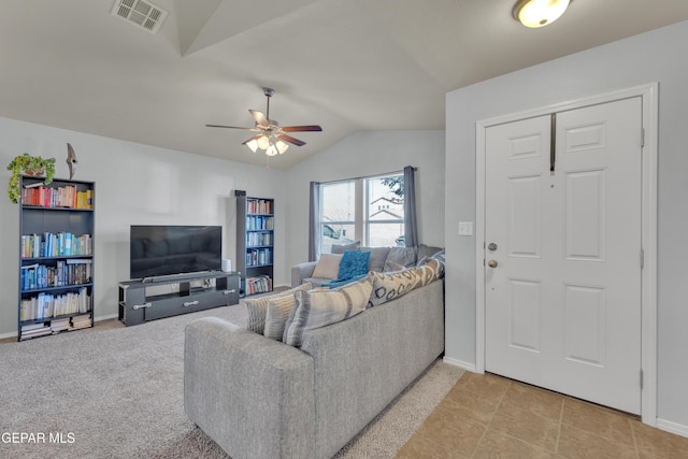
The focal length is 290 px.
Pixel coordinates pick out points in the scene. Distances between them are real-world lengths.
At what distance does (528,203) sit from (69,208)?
4782 mm

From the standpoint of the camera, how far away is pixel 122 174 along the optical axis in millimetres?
4031

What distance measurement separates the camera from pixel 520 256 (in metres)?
2.29

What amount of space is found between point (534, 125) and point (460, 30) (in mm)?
901

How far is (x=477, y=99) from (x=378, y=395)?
239 centimetres

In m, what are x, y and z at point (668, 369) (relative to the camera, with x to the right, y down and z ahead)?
(1.95, 0.84, 1.77)

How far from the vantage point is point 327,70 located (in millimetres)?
2725

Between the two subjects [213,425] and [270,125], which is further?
[270,125]

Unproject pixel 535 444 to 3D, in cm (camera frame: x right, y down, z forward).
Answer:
(107, 120, 164)

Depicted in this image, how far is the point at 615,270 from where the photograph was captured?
194 centimetres

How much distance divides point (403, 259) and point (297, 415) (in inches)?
120

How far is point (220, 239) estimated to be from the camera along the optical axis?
4723 mm

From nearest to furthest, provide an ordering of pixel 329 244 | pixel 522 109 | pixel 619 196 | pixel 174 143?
1. pixel 619 196
2. pixel 522 109
3. pixel 174 143
4. pixel 329 244

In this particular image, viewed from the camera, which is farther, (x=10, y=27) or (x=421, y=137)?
(x=421, y=137)

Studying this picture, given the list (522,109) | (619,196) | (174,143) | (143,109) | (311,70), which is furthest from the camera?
(174,143)

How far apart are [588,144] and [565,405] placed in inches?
70.6

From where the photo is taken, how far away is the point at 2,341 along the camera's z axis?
3.12 meters

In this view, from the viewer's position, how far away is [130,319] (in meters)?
3.62

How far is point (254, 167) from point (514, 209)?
4.59m

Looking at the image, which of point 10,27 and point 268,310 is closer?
point 268,310

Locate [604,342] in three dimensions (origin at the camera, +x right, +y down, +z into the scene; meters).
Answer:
(1.75, 0.76, 1.97)

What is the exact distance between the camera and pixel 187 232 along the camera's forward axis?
14.3 ft

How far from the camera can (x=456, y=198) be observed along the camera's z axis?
8.48 ft
